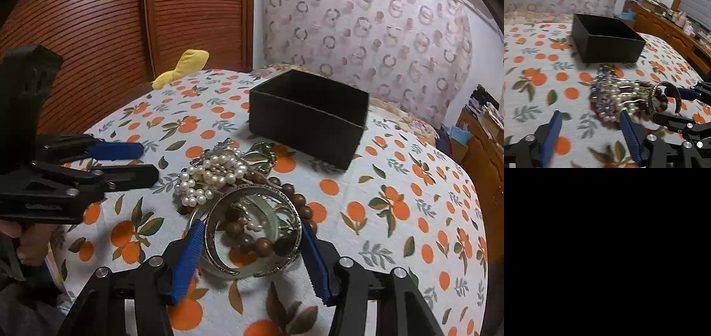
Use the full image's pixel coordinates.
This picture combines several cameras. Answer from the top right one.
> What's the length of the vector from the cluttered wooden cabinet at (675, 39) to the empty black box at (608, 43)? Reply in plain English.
The estimated distance from the empty black box at (608, 43) to the cluttered wooden cabinet at (675, 39) is 146.4cm.
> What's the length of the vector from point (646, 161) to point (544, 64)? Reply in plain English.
The estimated distance from point (544, 64) to point (646, 161) is 20.3cm.
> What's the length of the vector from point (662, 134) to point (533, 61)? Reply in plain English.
The estimated distance from point (533, 61) to point (662, 134) is 24.3cm.
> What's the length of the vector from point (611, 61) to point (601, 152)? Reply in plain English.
The estimated distance from point (601, 152) to point (611, 61) is 17.4cm.
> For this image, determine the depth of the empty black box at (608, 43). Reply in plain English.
The empty black box at (608, 43) is at a depth of 21.5cm.
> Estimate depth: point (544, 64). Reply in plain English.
Point (544, 64) is at a depth of 19.7cm.
